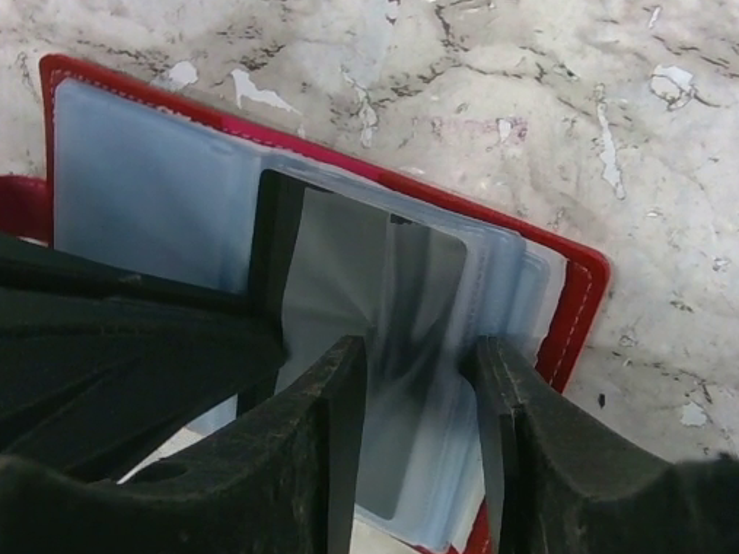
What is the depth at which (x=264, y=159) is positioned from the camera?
159mm

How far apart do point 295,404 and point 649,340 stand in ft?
0.266

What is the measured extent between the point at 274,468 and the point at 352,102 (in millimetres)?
96

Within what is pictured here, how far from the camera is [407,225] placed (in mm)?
146

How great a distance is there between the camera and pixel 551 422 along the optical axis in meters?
0.089

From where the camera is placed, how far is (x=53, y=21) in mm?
184

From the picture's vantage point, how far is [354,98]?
0.149 metres

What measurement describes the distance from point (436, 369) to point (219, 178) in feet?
0.239

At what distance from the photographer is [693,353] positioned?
13.1 centimetres

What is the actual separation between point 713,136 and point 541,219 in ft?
0.128

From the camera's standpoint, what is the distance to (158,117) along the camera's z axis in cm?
17.1

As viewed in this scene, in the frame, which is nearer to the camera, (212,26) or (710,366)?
(710,366)

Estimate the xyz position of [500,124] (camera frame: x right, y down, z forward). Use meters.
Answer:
(0.028, -0.033, 0.134)

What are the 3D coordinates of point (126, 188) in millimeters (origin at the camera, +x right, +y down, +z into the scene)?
(-65, -24, 181)

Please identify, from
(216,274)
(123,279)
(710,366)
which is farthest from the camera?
(216,274)

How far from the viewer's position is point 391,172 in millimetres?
150

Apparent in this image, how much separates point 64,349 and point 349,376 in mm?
59

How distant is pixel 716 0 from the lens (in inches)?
4.21

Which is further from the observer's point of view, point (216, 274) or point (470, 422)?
point (216, 274)

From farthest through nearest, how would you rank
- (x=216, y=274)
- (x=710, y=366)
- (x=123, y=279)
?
(x=216, y=274)
(x=123, y=279)
(x=710, y=366)

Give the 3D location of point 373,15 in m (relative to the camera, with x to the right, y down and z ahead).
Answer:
(0.001, -0.058, 0.139)

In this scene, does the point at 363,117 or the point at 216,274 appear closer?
the point at 363,117

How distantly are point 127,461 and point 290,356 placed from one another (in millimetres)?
45
